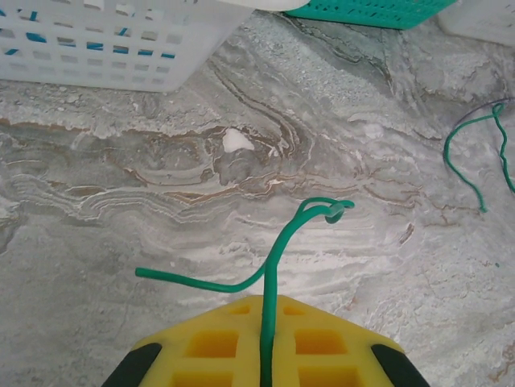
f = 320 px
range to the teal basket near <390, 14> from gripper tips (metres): 0.338
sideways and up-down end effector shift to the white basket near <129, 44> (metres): left 0.060; up 0.071
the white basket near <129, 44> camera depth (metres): 0.137
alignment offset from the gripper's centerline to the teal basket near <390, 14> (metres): right 0.126; up 0.099
